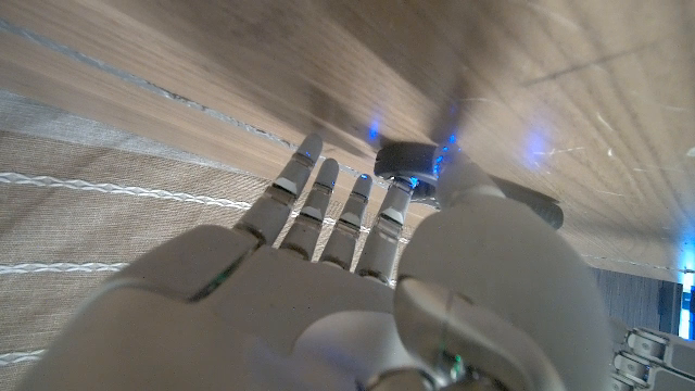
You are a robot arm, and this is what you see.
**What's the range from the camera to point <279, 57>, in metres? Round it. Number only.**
0.10

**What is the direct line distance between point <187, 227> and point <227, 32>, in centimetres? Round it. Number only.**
38

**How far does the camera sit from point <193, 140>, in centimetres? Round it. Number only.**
30

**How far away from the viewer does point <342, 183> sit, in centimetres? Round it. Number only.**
33

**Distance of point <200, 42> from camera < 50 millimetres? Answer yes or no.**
no

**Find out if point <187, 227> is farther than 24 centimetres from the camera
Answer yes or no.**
yes

